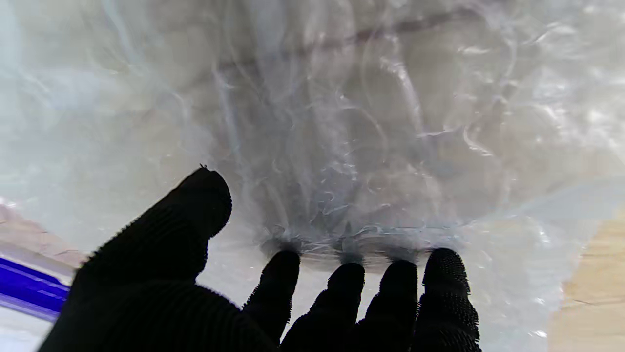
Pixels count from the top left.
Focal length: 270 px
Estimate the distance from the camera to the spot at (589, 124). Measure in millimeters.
81 mm
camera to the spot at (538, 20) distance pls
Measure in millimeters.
64 mm
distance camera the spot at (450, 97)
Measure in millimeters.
77 mm
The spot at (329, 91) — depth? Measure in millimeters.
87 mm
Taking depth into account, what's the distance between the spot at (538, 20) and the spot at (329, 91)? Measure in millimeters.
55 mm
